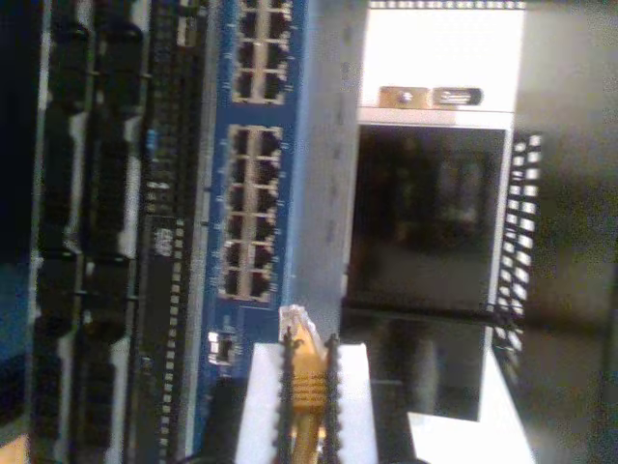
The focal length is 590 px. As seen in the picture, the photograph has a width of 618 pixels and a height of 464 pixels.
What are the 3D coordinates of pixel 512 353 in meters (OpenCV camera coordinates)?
(0.173, 0.109, 0.522)

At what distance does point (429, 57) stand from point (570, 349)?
7.661 ft

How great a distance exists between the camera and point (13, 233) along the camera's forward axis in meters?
0.44

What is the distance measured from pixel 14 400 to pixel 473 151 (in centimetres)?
223.1

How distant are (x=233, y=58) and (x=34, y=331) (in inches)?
6.67

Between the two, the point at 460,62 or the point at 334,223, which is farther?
the point at 460,62

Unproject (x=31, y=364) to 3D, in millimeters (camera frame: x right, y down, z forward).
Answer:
(-145, 69, 302)

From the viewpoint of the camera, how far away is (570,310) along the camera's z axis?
33.6 cm

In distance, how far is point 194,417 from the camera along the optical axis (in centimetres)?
29.8

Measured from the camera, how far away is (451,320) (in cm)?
97.5

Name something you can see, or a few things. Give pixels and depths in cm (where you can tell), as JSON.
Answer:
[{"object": "port rows", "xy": [253, 214], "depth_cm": 29.1}, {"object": "blue switch", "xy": [304, 116], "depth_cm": 28.9}, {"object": "yellow-orange cable", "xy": [307, 391]}]

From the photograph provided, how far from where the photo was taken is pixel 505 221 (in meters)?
0.65

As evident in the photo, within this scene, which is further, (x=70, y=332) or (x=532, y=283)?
(x=532, y=283)

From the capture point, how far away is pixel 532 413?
414 mm

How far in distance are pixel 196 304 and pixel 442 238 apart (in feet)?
7.50

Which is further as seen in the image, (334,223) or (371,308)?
(371,308)

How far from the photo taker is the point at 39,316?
299mm

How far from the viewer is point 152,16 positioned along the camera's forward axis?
0.28 meters
